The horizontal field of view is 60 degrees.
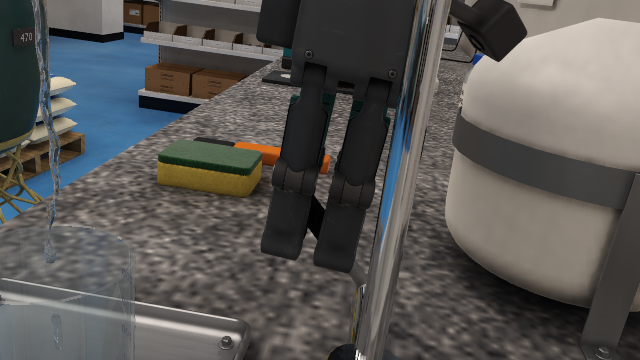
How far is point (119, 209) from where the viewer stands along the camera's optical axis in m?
0.49

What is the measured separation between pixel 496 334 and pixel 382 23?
0.24 meters

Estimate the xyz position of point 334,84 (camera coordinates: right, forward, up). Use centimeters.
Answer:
(0.7, 25.4, 4.4)

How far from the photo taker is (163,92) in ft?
14.28

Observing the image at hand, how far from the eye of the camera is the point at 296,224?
295 millimetres

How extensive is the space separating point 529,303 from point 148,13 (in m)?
8.94

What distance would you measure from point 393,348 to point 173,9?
14.966 feet

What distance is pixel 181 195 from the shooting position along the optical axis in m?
0.54

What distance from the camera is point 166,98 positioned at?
4321 mm

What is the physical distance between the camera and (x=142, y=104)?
4.38 metres

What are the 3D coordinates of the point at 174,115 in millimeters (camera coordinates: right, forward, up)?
(-1125, 4303, 499)

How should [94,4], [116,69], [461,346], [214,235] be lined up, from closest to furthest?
[461,346] < [214,235] < [116,69] < [94,4]

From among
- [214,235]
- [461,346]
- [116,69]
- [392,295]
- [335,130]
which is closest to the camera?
[392,295]

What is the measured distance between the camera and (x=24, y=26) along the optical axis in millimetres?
934

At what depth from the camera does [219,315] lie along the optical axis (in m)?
0.34

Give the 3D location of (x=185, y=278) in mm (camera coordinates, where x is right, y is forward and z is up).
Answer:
(-96, 398, -70)

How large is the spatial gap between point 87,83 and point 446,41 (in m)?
3.14

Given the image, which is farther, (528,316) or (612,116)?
(528,316)

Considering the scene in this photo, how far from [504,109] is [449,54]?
1.91 metres

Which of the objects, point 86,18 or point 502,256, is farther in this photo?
point 86,18

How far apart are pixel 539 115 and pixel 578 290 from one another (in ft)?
0.40

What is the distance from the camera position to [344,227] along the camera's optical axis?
289 millimetres
